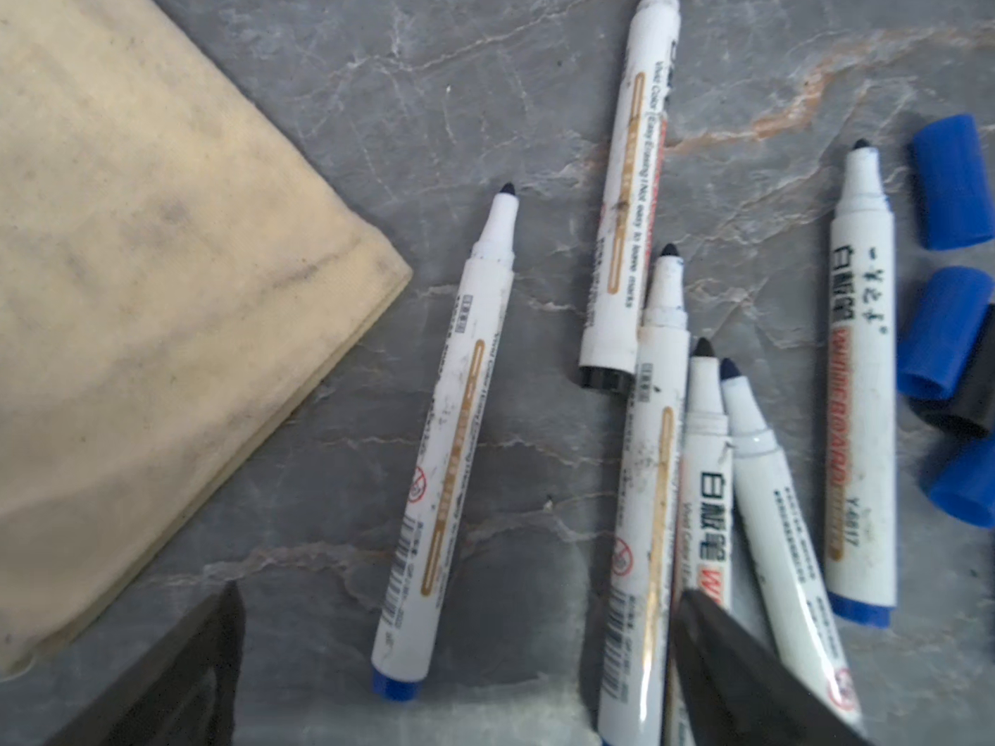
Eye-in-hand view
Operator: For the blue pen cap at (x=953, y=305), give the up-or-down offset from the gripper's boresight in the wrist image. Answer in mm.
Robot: 40 up
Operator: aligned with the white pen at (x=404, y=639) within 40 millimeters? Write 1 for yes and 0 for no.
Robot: 1
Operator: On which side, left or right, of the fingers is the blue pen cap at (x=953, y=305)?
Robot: right
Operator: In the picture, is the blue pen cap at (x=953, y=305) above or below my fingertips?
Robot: above
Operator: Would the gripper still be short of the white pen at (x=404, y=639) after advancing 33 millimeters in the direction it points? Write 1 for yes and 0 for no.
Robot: 0
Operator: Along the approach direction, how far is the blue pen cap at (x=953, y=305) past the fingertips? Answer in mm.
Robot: 60
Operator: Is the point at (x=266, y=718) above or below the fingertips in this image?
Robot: below
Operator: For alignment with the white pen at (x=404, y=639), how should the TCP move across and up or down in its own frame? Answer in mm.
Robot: 9 left, 27 down
